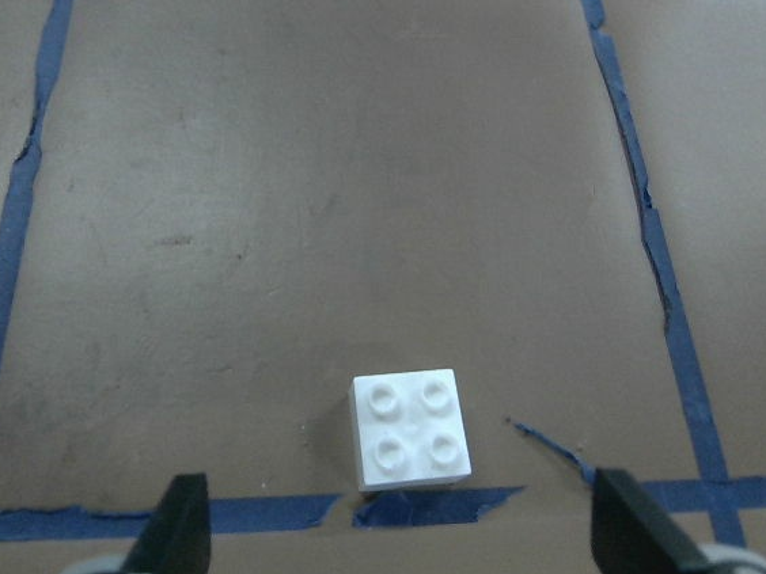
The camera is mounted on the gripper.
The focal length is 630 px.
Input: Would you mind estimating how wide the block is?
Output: 33 millimetres
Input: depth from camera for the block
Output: 187 millimetres
